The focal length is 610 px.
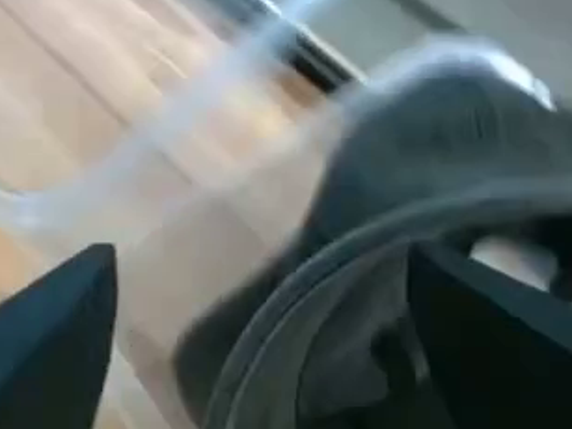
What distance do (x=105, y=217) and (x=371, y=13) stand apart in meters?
1.558

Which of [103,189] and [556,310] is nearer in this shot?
[556,310]

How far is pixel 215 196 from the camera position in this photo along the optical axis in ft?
1.389

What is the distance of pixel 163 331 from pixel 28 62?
0.233 meters

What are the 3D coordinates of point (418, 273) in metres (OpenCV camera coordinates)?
(0.022, 0.010, 0.106)

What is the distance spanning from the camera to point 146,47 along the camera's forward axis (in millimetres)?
468

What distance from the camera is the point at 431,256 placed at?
101 millimetres

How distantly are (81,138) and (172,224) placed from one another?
0.308 feet

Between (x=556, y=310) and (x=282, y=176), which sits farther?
(x=282, y=176)

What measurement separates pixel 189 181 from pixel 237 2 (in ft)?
0.594

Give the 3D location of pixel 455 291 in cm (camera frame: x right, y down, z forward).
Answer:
(2.4, 1.1, 9.2)

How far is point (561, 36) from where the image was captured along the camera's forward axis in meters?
1.894

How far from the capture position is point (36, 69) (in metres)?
0.438

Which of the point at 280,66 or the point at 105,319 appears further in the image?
the point at 280,66

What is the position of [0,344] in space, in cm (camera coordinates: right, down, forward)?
(-3.3, 1.5, 6.7)

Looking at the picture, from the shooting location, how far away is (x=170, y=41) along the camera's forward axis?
1.563ft

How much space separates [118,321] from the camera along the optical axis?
371mm

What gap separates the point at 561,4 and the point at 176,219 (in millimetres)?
1933

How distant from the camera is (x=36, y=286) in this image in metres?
0.085

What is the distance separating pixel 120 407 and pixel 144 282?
0.077 metres

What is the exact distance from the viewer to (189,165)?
430mm
